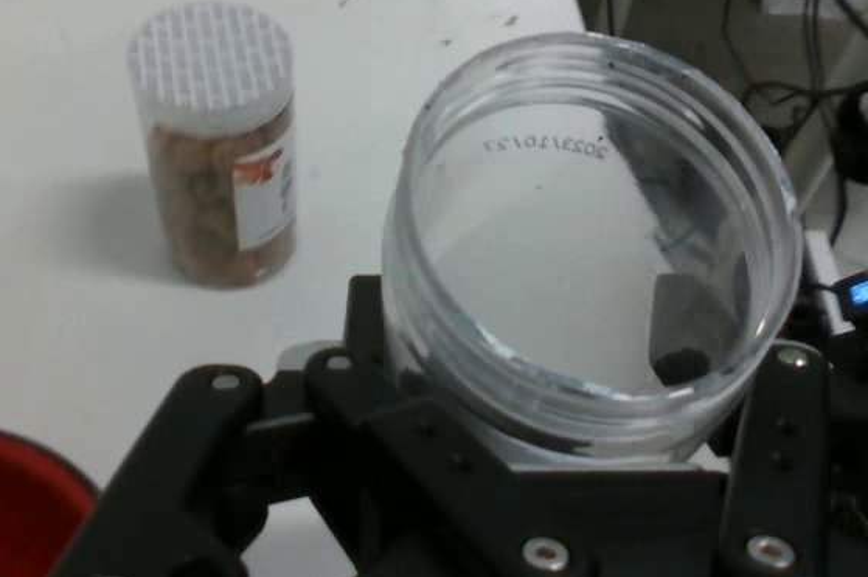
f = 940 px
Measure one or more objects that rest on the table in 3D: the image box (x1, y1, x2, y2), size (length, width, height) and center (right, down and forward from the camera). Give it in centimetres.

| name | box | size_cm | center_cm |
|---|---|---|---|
| plastic jar of nuts | [129, 2, 295, 287] | [5.9, 5.9, 11.8] | [-9.2, -5.5, 40.0] |

